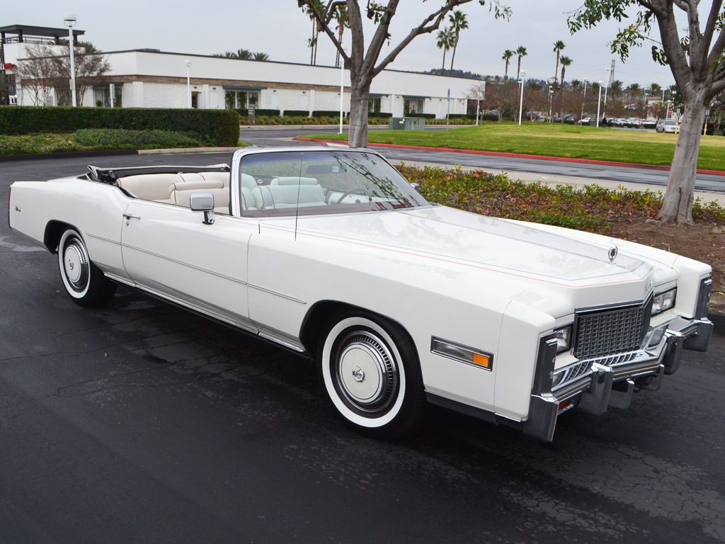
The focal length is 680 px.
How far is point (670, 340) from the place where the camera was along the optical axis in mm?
3779

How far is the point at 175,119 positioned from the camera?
92.1 feet

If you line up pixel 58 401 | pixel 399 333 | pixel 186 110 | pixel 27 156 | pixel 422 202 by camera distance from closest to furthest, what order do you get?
pixel 399 333
pixel 58 401
pixel 422 202
pixel 27 156
pixel 186 110

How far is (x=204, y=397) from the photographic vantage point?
4.32 m

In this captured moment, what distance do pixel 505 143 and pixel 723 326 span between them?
27.5 meters

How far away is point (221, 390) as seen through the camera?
14.5ft

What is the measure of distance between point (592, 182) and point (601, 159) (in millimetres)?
8354

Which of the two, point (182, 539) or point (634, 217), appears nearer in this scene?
point (182, 539)

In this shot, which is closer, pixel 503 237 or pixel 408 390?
pixel 408 390

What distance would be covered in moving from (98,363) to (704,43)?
8210 millimetres

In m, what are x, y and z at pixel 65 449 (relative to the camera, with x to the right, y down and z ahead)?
(-1.58, 0.94, 3.59)

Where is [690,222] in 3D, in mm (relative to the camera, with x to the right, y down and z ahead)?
(4444, -666, 9148)

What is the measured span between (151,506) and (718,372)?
13.6ft

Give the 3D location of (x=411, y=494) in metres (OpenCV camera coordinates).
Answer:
(0.24, 1.07, 3.25)

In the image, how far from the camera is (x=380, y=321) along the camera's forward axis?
11.7ft

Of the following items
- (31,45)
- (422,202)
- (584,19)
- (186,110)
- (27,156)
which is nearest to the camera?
(422,202)

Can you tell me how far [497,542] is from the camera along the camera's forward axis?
9.51ft

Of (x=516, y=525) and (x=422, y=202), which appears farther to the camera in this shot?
(x=422, y=202)

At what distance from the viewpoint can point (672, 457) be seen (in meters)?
3.71

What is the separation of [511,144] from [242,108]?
110 ft

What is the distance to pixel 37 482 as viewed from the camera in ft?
10.7

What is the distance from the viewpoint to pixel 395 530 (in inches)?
116

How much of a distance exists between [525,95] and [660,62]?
70.1m
